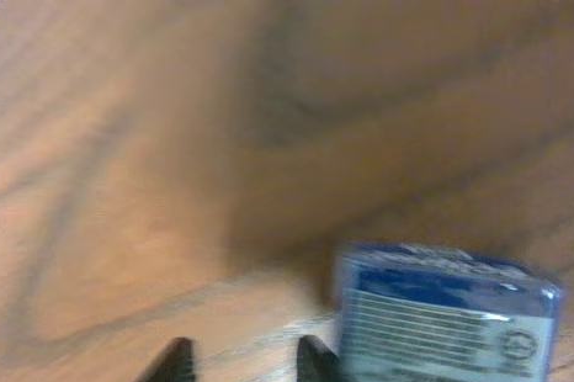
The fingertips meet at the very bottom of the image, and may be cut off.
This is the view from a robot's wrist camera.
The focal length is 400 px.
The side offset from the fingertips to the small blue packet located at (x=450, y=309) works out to 4 cm right.
